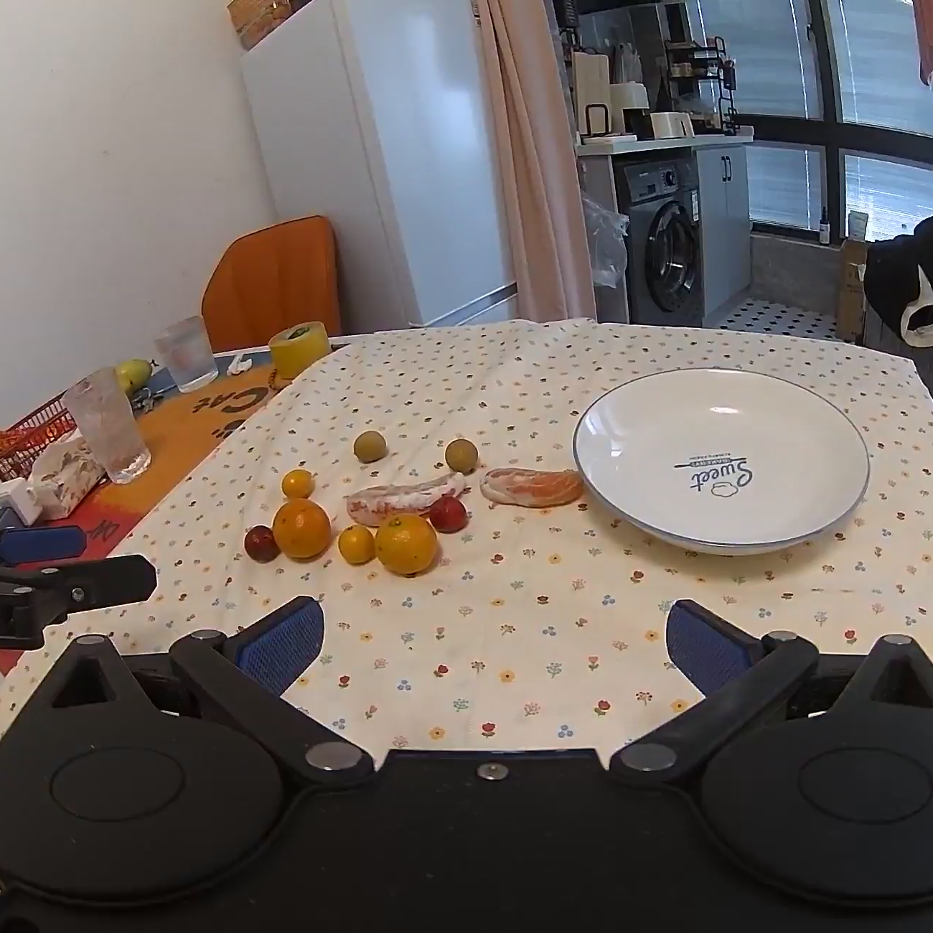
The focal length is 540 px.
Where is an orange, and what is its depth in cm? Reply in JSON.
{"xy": [303, 532], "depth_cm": 34.9}
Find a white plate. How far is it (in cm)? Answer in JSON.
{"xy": [718, 461], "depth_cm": 36.3}
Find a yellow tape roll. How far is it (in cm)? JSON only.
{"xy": [303, 344], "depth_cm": 64.4}
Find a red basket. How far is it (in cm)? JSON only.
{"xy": [52, 423], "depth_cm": 55.7}
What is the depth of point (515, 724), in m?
0.24
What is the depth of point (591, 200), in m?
1.50
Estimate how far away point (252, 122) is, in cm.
113.6
